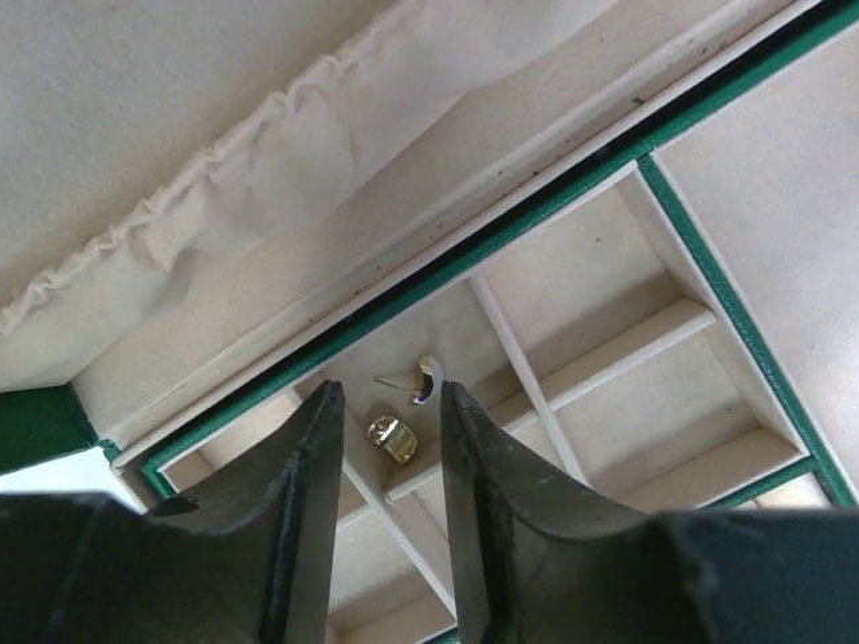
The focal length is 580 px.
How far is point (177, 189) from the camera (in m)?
0.089
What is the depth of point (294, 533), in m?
0.075
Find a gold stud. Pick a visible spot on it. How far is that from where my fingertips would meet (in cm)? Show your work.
Where the fingertips would meet: at (390, 397), depth ~ 14.9 cm
Gold stud: at (391, 435), depth ~ 16.4 cm
Ahead = object depth - fingertip depth = 16.4 - 14.9 = 1.5 cm
Right of the fingertips ~ 0.0 cm
Down from the fingertips ~ 1.3 cm
Total distance = sqrt(ahead**2 + right**2 + down**2) = sqrt(1.5**2 + 0.0**2 + 1.3**2) = 2.0 cm
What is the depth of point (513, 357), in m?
0.144
